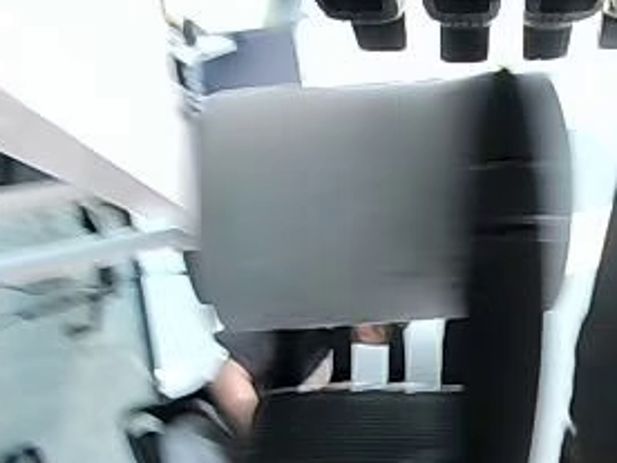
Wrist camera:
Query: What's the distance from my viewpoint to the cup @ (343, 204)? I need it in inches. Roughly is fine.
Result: 6
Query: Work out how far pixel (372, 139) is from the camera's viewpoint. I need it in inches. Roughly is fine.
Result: 6
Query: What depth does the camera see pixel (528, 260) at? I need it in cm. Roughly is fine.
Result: 16
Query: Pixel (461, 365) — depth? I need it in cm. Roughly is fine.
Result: 17
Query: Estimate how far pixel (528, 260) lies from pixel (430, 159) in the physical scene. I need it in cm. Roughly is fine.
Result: 3
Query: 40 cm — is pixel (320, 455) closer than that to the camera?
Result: Yes.
